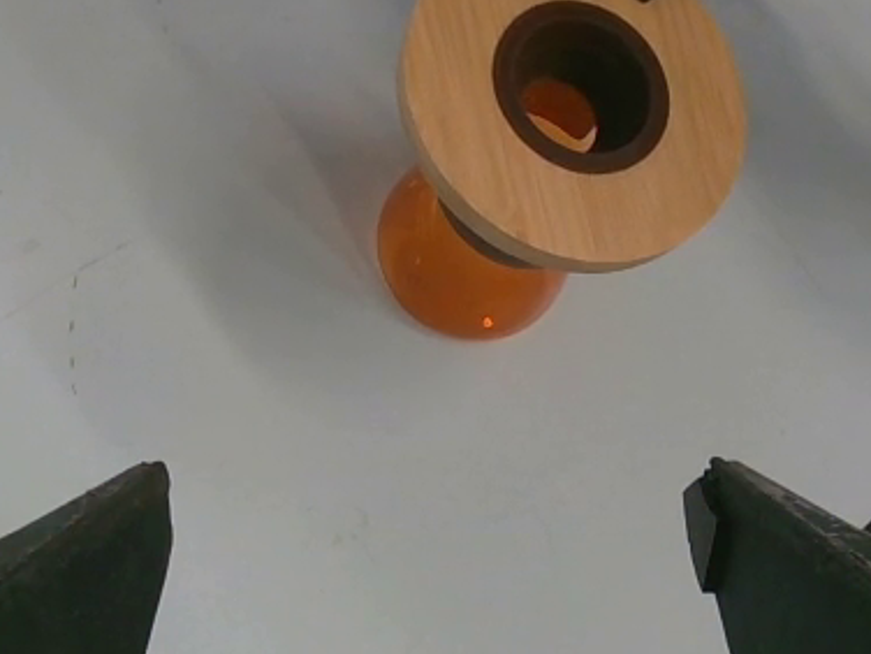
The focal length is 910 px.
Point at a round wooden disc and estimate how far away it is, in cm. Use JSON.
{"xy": [554, 214], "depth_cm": 28.1}
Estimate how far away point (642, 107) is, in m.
0.30
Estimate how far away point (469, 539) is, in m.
0.40
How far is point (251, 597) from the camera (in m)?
0.37
